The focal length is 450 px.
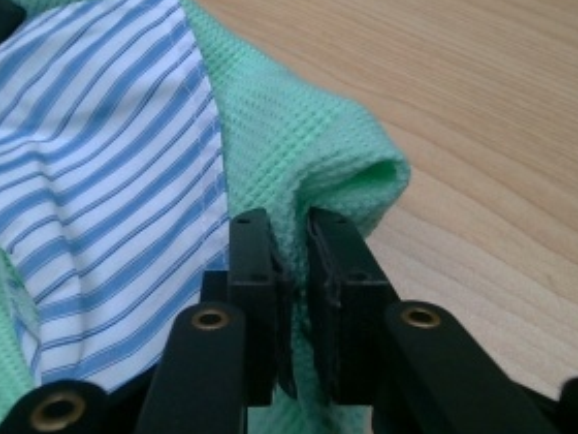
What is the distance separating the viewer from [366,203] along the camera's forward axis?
0.337 ft

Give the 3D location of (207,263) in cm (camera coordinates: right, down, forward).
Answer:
(-2.0, 1.1, 10.6)

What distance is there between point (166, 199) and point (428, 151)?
0.101m

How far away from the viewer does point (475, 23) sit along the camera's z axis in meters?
0.209

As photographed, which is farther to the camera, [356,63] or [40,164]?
[356,63]

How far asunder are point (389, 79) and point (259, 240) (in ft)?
0.422

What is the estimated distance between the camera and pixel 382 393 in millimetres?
74

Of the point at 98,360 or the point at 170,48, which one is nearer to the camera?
the point at 98,360

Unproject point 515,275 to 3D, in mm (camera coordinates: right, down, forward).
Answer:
(71, 19, 148)

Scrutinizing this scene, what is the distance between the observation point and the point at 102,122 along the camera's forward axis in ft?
0.424

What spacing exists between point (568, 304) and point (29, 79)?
0.174 meters

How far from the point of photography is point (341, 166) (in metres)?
0.094

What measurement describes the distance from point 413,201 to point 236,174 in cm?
7.4

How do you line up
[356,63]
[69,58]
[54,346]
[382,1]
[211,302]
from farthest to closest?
[382,1]
[356,63]
[69,58]
[54,346]
[211,302]

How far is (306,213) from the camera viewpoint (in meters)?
0.099

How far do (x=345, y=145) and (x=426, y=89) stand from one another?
109 mm

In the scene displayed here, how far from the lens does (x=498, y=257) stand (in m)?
0.151

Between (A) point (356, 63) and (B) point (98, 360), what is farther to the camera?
(A) point (356, 63)

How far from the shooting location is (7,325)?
10.8cm

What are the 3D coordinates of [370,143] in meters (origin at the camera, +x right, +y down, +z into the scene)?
(0.017, -0.015, 0.095)

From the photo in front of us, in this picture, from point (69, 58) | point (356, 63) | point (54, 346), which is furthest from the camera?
point (356, 63)

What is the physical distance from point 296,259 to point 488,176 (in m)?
0.103

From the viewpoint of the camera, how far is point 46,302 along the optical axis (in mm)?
97
